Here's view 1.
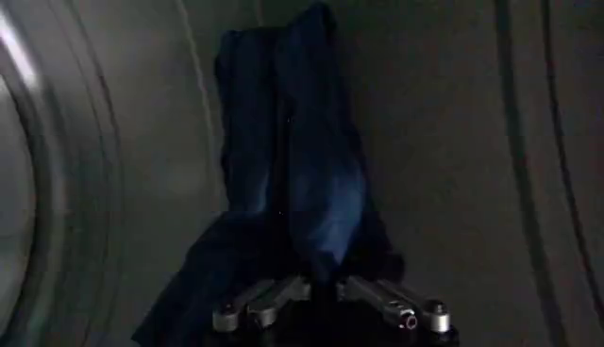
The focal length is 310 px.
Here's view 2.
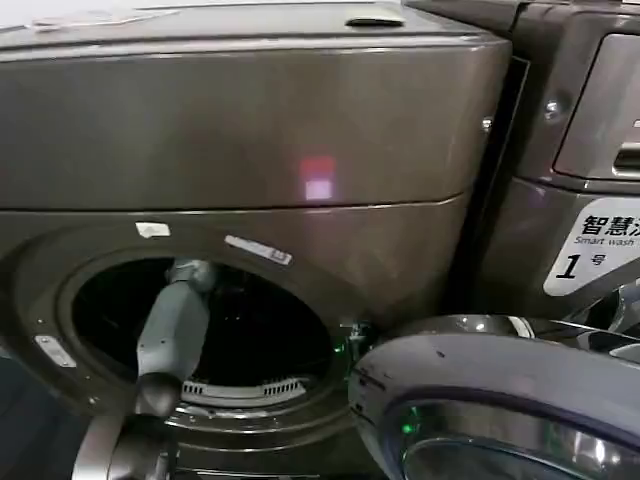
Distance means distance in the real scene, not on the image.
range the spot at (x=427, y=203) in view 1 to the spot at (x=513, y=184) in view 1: 46 mm
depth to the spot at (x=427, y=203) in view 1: 182 mm
